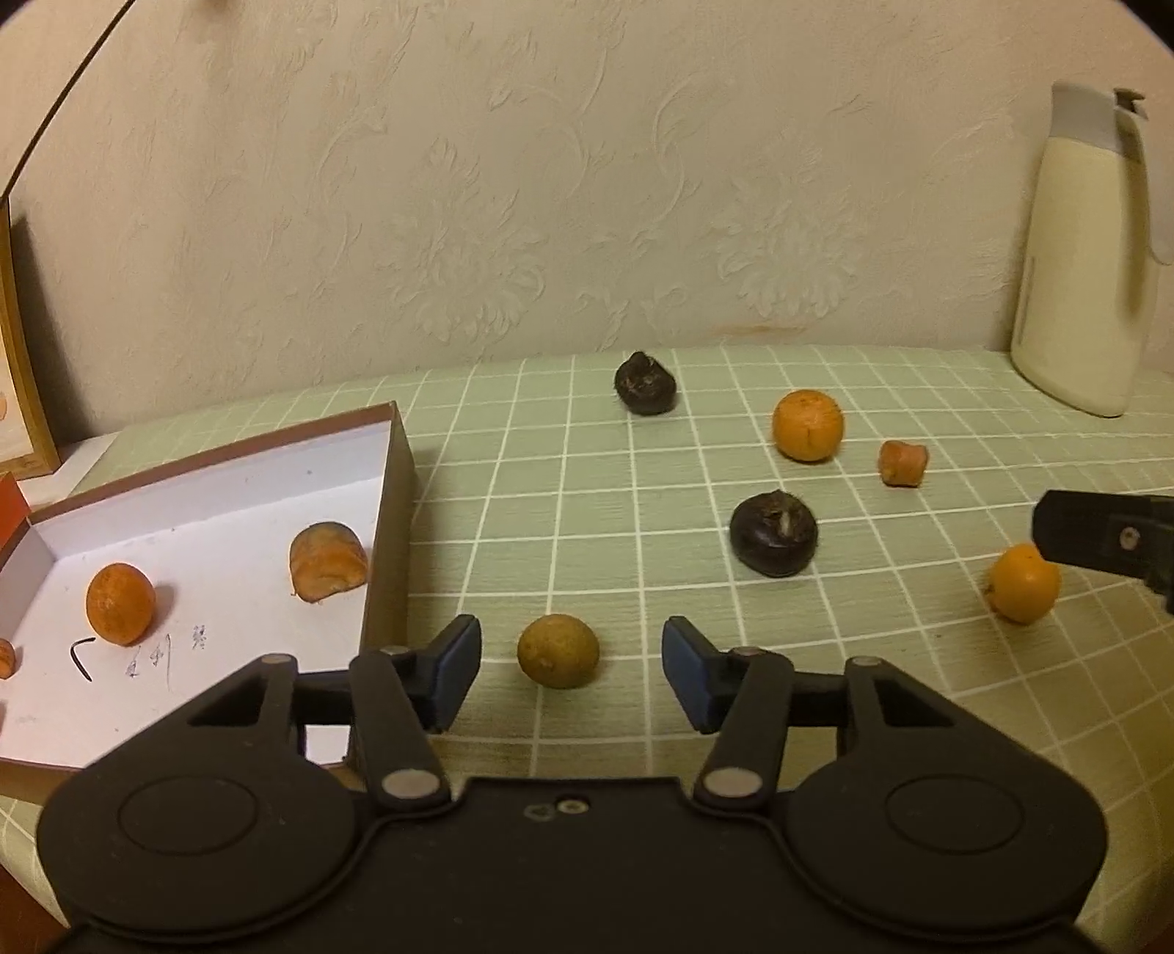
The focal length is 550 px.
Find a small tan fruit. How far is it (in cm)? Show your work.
Location: (556, 647)
Opposite edges: (517, 651), (599, 651)
Size in pixels = 599 - 517 = 82 px
Actual size ≈ 2.7 cm
Distance from the camera = focal length * actual size / size in pixels = 550 * 2.7 / 82 = 18.1 cm
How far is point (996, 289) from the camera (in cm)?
36.8
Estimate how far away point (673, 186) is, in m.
0.357
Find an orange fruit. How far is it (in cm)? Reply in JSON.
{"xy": [808, 422], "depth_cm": 26.0}
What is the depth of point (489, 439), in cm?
32.8
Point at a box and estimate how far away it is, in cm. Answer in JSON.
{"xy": [210, 525], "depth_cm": 28.6}
